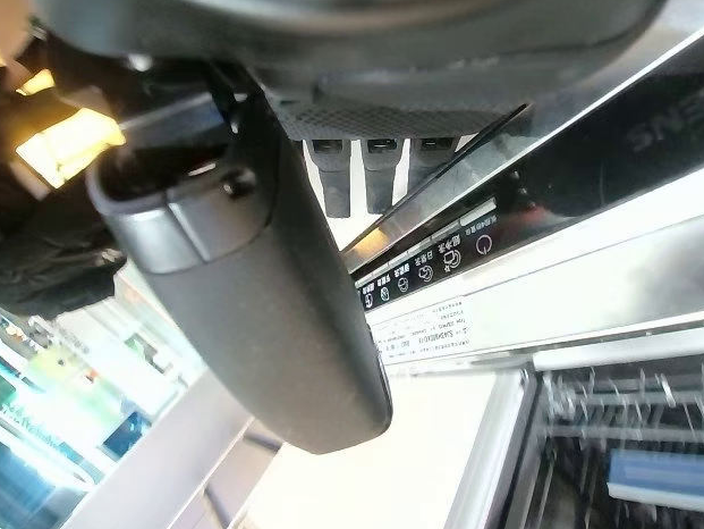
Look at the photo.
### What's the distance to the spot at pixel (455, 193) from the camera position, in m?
It's 0.17 m away.

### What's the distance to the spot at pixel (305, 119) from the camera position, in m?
It's 0.07 m away.

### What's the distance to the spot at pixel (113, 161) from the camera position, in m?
It's 0.06 m away.

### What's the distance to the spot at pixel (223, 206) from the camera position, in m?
It's 0.05 m away.

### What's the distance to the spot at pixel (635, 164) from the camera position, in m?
It's 0.10 m away.

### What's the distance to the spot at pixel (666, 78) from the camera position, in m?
It's 0.09 m away.

